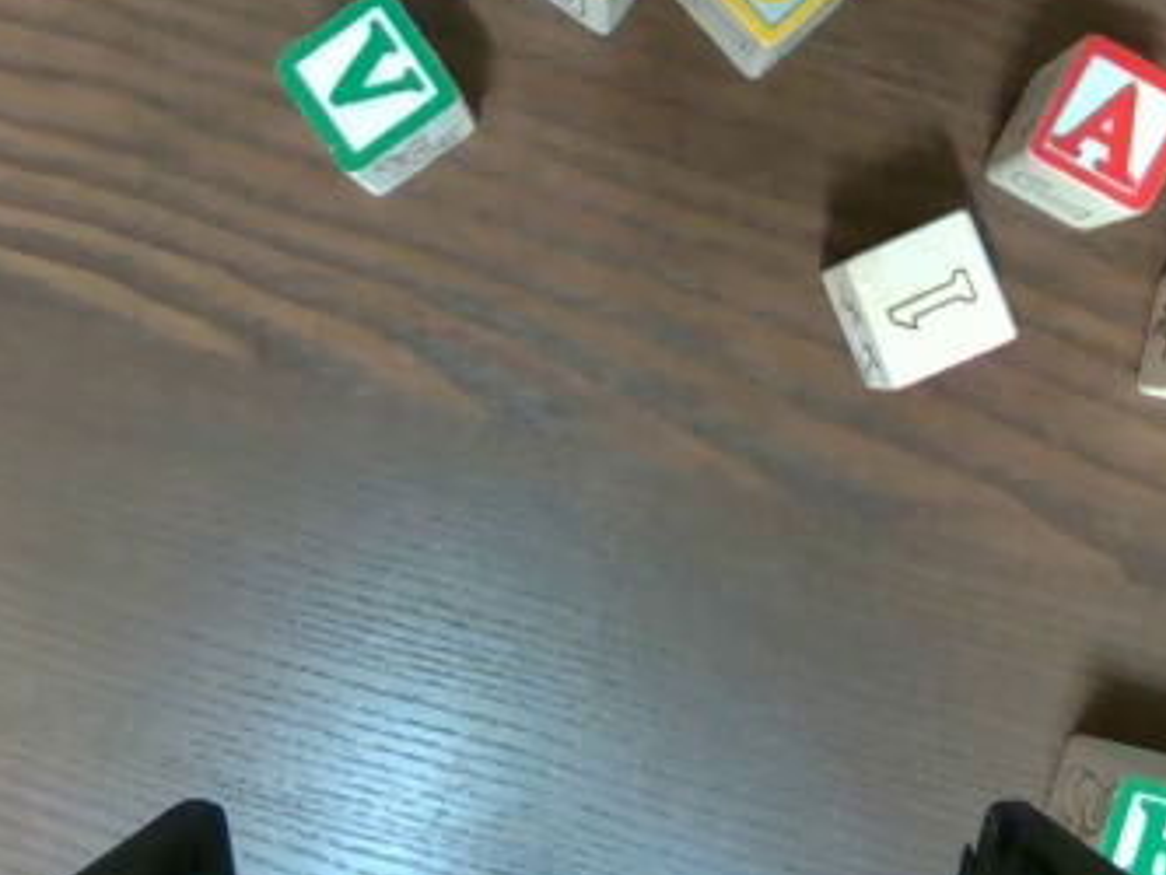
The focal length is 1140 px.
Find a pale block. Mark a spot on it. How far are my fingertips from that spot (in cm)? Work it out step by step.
Where the fingertips would meet: pixel (577, 869), depth ~ 9.5 cm
Pale block: pixel (919, 302), depth ~ 24.5 cm
Ahead = object depth - fingertip depth = 24.5 - 9.5 = 15.0 cm
Right of the fingertips ~ 7.2 cm
Down from the fingertips ~ -6.9 cm
Total distance = sqrt(ahead**2 + right**2 + down**2) = sqrt(15.0**2 + 7.2**2 + (-6.9)**2) = 18.0 cm
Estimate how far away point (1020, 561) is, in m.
0.279
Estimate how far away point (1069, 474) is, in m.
0.277
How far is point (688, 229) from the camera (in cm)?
27.4
